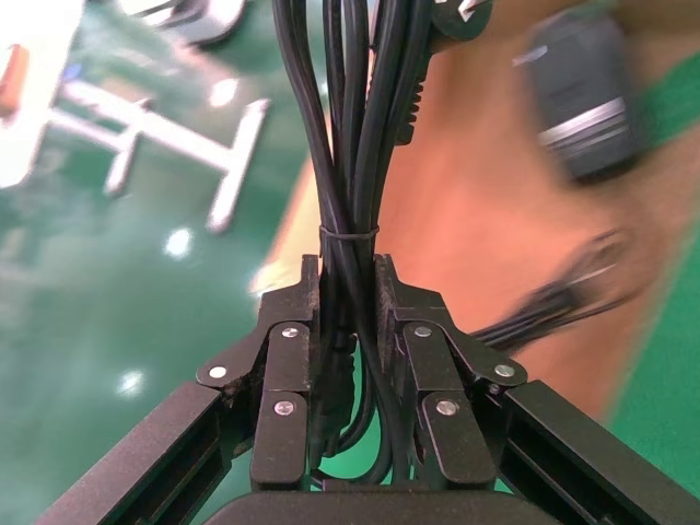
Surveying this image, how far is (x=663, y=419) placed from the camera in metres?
0.254

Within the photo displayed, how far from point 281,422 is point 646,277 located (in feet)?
0.830

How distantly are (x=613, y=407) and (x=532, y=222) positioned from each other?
117 millimetres

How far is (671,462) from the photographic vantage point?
24.9 cm

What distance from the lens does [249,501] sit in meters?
0.070

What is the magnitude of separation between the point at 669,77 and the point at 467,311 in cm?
17.8

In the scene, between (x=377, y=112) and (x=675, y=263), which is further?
(x=675, y=263)

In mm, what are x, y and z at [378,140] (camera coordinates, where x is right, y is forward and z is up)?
(8, 134, 34)

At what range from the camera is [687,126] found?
273 millimetres

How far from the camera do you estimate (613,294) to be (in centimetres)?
27.9

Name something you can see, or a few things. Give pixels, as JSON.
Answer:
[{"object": "power cord", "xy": [351, 163]}]

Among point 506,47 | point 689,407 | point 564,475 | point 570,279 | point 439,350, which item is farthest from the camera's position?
point 506,47

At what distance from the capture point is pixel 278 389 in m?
0.098

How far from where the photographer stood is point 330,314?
15.5 centimetres

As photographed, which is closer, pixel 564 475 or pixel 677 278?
pixel 564 475

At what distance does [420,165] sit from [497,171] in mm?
57

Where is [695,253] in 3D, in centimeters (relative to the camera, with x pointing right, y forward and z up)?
(18.1, 26.1, 0.5)

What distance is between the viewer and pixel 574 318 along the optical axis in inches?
11.31
